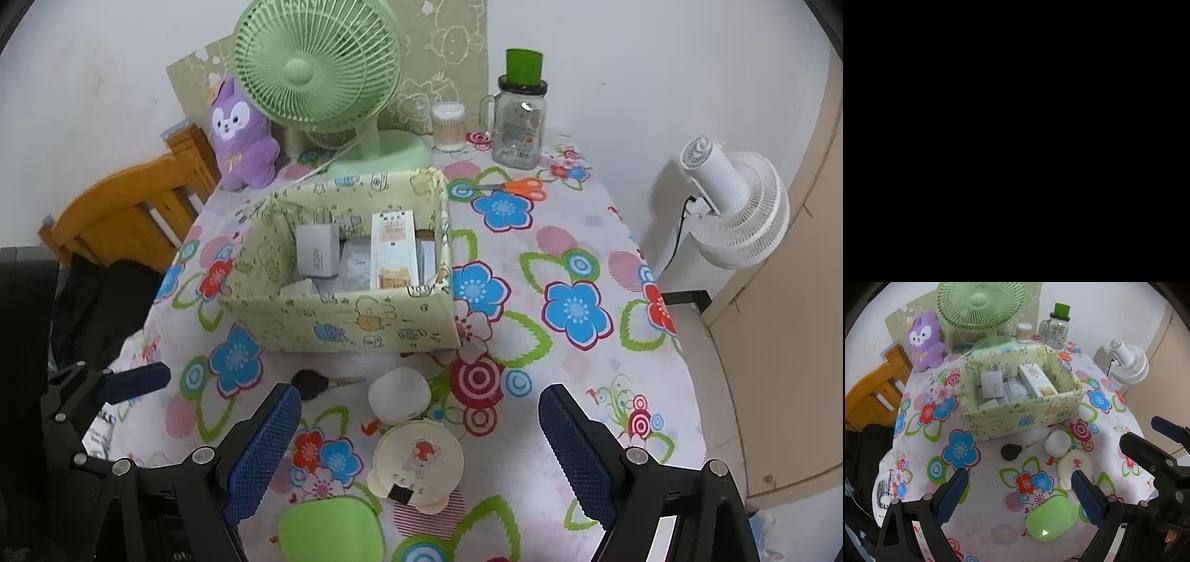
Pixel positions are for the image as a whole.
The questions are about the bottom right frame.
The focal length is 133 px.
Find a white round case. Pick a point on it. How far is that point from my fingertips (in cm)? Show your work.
Where the fingertips would meet: pixel (1018, 466), depth ≈ 13.1 cm
White round case: pixel (1057, 443), depth ≈ 24.1 cm
Ahead = object depth - fingertip depth = 24.1 - 13.1 = 11.0 cm
Right of the fingertips ≈ 7.3 cm
Down from the fingertips ≈ -1.3 cm
Straight-line distance = √(ahead² + right² + down²) = √(11.0² + 7.3² + (-1.3)²) = 13.3 cm
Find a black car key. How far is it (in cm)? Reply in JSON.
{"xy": [1011, 452], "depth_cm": 24.5}
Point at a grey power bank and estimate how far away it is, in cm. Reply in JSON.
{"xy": [993, 385], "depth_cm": 26.0}
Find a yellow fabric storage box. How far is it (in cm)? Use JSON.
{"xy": [1022, 415], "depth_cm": 20.1}
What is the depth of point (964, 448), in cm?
24.7
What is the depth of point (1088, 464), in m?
0.234
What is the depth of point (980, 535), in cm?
17.9
